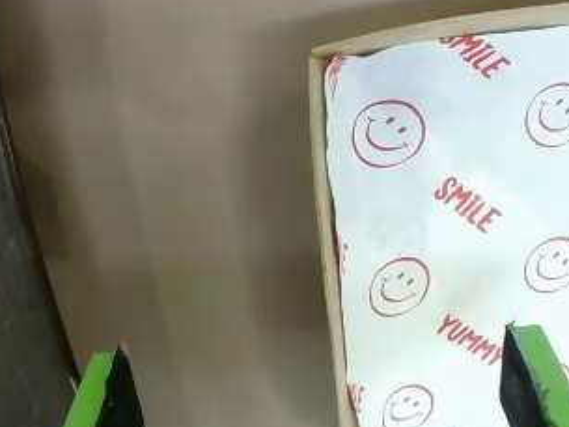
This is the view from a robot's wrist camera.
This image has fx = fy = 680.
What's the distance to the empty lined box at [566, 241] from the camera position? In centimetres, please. 17.7 centimetres.
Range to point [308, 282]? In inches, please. 7.3 inches.
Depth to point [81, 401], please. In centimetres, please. 11.7 centimetres.
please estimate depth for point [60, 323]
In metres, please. 0.185 metres.
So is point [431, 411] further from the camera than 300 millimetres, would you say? Nope.
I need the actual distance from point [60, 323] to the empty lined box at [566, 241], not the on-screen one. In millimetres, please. 144 millimetres.
